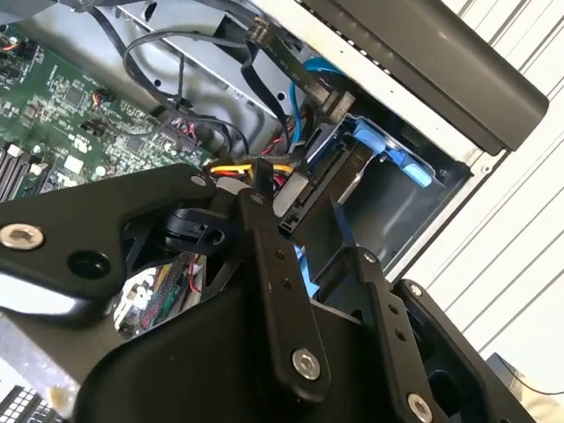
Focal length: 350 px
- the spot at [203, 386] or the spot at [273, 58] in front: spot at [203, 386]
- Euclidean distance the spot at [424, 279] to the spot at [226, 339] (inches): 14
- the spot at [204, 44] vs the spot at [194, 325] nearer: spot at [194, 325]
- estimated 3D distance, the spot at [203, 386] to the spot at [204, 44] (inches): 8
- depth to the spot at [424, 279] (inches): 15
- the spot at [411, 123] distance from viewpoint (inches): 6
- the spot at [226, 339] distance from lens (inches): 3
